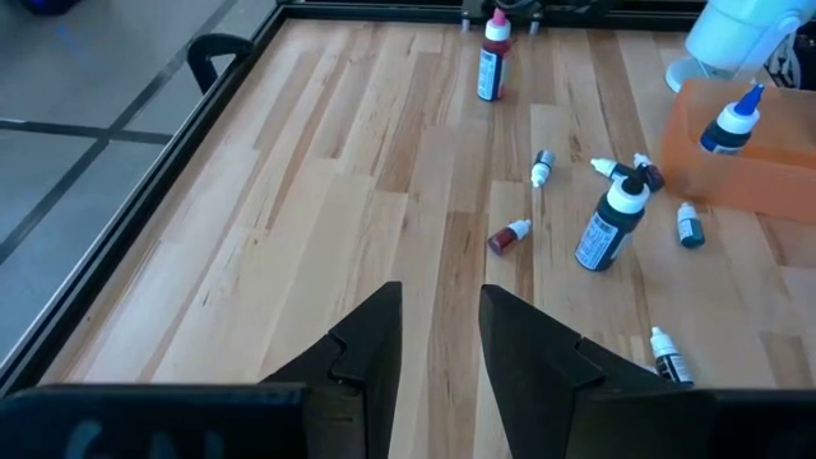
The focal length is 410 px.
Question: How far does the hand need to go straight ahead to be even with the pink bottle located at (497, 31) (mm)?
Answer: 424 millimeters

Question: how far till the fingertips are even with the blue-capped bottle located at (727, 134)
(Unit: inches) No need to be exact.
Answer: 11 inches

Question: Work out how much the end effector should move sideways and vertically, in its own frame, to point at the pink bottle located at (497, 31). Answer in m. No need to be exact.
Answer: right: 0.09 meters; up: 0.11 meters

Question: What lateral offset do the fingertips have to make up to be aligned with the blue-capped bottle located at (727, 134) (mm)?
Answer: right: 271 millimeters

